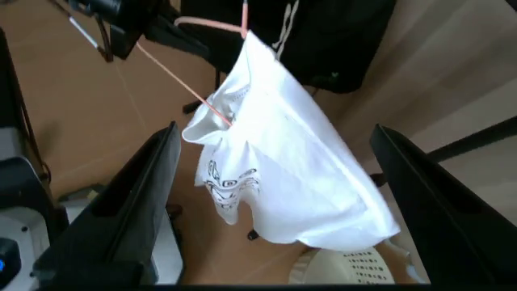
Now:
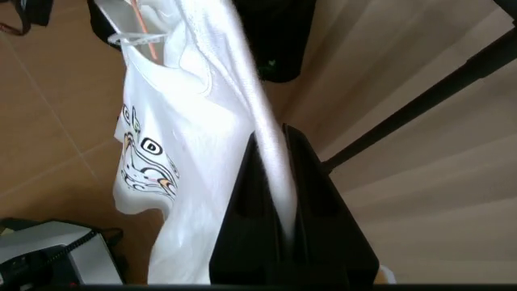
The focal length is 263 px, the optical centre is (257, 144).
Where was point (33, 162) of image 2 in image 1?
[113, 139]
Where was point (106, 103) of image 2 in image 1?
[173, 93]
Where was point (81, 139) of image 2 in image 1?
[151, 124]
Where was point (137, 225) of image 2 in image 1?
[192, 205]
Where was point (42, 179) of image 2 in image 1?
[118, 155]
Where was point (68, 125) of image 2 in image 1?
[141, 110]
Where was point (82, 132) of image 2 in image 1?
[152, 118]
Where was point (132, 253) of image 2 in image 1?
[186, 229]
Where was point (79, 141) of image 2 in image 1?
[149, 126]
